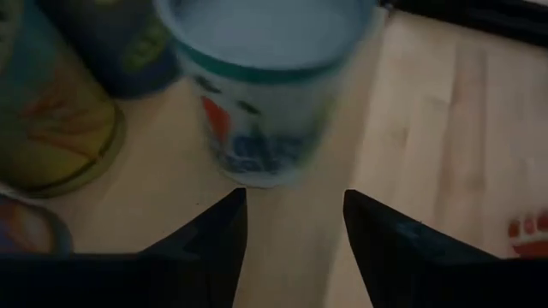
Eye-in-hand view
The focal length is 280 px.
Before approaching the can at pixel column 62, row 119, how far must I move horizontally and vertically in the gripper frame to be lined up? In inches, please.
It's 3.7 inches left and 1.3 inches up.
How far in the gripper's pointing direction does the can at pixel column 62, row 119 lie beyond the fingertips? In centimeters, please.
1.1 centimeters forward.
